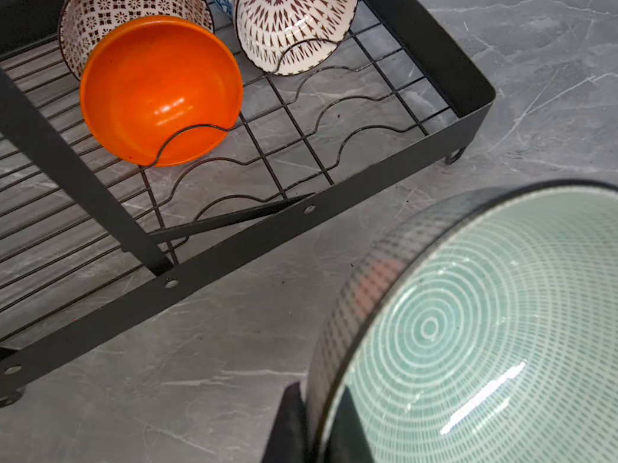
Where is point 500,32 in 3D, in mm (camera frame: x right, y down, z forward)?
(197, -192, 381)

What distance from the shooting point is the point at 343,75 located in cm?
36.6

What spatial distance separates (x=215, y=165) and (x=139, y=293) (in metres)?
0.133

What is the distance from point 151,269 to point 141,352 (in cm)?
8.8

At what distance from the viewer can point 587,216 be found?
10.2 cm

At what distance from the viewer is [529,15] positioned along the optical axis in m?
0.388

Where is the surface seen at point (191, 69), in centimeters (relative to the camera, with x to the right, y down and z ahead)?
(-9.1, -11.9, 29.7)

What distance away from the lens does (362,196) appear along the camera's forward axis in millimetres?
292

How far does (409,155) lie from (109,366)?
0.251 meters

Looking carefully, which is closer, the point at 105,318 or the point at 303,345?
the point at 105,318

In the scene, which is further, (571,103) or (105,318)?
(571,103)

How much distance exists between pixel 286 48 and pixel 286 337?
9.45 inches

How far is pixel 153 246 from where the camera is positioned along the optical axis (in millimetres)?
215

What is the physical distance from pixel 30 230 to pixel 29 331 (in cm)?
7.6

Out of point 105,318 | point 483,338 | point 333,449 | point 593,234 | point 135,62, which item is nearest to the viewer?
point 333,449

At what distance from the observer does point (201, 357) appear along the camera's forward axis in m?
0.293

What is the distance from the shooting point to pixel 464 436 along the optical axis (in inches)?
5.53

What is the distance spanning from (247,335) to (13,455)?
0.161 m

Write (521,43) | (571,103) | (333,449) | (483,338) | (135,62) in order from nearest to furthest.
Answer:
(333,449) < (483,338) < (135,62) < (571,103) < (521,43)

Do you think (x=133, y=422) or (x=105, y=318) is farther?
(x=133, y=422)

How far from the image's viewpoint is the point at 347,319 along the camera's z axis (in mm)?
83

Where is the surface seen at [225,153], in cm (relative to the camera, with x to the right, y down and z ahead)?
(-7.3, -6.6, 34.3)

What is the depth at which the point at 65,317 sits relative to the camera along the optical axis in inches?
11.90
